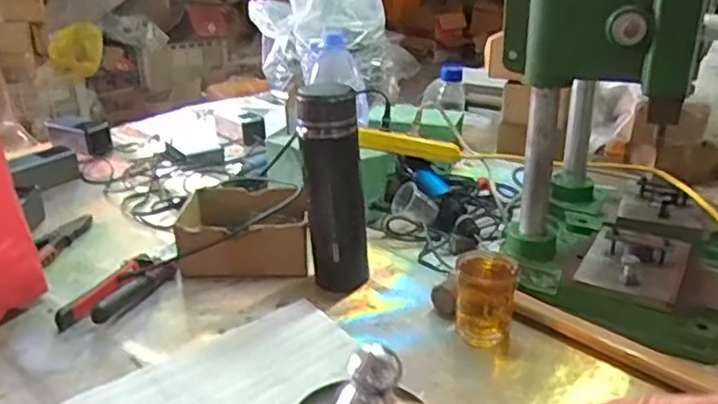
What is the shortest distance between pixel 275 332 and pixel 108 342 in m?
0.166

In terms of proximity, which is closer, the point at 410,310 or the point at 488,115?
the point at 410,310

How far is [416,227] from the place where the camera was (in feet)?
2.874

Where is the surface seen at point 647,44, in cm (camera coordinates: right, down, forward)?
(27.6, -15.1, 60.7)

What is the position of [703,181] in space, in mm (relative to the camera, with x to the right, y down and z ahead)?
(582, -35, 1074)

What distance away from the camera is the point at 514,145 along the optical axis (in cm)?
115.1

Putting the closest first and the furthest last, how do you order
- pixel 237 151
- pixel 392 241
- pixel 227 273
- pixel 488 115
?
pixel 227 273 < pixel 392 241 < pixel 237 151 < pixel 488 115

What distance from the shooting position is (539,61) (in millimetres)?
656

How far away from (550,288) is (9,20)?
2490mm

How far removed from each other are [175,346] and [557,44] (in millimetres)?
488

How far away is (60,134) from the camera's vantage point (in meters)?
1.178

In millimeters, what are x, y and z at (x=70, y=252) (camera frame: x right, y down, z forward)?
(-377, 66, 830)

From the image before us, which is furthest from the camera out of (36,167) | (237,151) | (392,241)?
(237,151)

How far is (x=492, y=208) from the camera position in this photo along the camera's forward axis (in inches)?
36.27

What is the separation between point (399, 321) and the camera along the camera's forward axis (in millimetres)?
671

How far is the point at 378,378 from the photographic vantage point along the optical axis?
0.661 ft

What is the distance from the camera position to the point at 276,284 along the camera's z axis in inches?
29.43

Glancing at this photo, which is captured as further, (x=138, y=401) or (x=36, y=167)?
(x=36, y=167)

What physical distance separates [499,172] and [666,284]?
1.530 ft

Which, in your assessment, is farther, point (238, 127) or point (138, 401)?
point (238, 127)

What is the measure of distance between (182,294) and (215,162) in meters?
0.470

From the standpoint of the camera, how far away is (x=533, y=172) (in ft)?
2.382

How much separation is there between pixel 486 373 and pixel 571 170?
0.408 m
